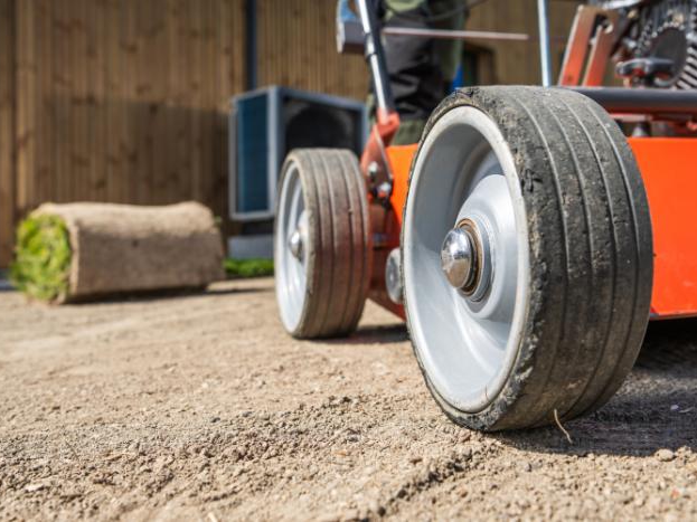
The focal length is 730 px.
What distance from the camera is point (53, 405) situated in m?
1.34

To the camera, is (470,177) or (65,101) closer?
(470,177)

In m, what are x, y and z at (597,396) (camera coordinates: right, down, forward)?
(0.30, 0.16, 0.87)

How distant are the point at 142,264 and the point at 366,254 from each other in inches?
73.9

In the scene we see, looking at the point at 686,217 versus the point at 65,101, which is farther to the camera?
the point at 65,101

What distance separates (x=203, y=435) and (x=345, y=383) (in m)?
0.39

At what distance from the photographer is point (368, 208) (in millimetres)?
1764

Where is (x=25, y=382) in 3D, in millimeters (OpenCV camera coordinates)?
(-695, 262, 1576)

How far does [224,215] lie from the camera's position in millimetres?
6023

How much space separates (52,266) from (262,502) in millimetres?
2746

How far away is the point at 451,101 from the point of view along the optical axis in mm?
1011

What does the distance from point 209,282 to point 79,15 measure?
2.62m

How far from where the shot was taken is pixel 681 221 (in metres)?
1.22

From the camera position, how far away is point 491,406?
90cm

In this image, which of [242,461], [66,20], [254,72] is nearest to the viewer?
[242,461]

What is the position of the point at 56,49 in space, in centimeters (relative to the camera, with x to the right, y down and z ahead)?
(-198, -144, 497)

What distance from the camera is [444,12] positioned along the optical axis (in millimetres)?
2434

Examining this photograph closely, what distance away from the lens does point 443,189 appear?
1189mm

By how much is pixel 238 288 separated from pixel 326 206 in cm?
219

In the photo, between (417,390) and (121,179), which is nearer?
(417,390)

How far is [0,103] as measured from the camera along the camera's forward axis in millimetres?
4756

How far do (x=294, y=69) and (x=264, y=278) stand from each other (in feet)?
8.26

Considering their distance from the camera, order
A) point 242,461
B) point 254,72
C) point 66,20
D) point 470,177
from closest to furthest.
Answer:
point 242,461
point 470,177
point 66,20
point 254,72
